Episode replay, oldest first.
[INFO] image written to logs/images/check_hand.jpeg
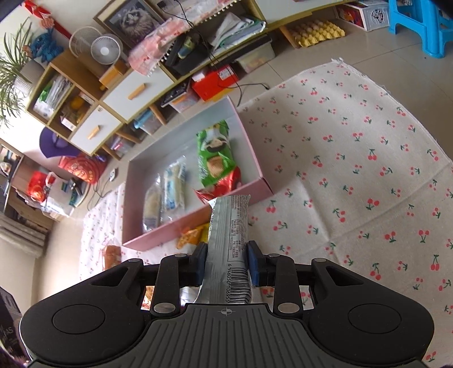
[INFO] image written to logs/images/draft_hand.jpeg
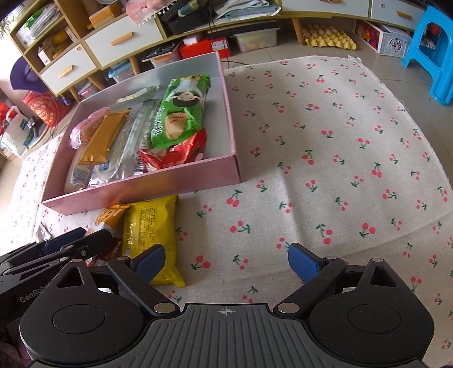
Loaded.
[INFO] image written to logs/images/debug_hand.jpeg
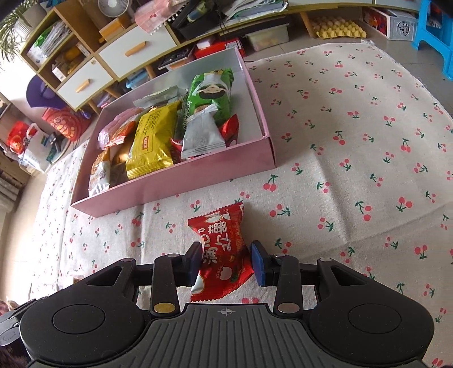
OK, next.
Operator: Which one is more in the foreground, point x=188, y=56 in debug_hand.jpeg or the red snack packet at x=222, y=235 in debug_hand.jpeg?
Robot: red snack packet at x=222, y=235 in debug_hand.jpeg
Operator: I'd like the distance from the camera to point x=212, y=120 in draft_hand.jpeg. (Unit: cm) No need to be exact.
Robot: 24
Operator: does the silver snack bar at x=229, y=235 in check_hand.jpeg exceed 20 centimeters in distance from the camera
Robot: No
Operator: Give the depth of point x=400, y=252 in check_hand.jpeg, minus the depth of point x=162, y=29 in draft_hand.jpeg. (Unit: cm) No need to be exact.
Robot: -53
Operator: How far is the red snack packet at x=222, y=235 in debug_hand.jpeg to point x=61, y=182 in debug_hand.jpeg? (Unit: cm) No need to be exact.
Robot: 43
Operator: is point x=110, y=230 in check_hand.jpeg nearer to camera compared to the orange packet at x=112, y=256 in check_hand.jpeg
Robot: No
